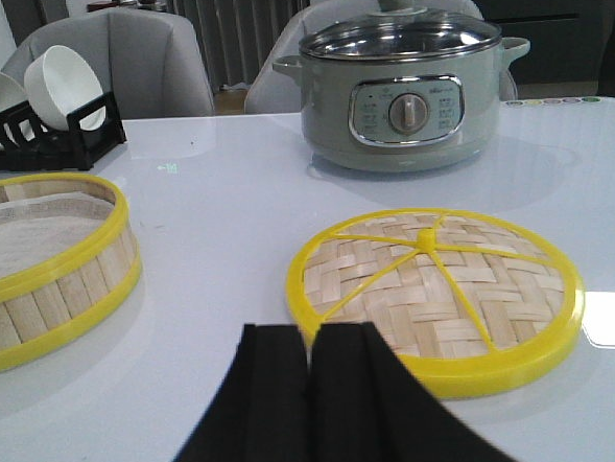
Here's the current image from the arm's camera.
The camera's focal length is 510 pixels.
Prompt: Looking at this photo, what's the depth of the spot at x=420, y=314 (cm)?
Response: 34.5 centimetres

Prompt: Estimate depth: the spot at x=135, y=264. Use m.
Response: 0.456 metres

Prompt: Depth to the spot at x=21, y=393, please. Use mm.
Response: 353 millimetres

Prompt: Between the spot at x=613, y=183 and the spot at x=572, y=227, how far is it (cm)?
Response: 11.6 centimetres

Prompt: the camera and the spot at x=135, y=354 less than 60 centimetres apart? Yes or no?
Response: yes

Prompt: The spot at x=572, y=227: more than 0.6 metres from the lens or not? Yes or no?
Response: no

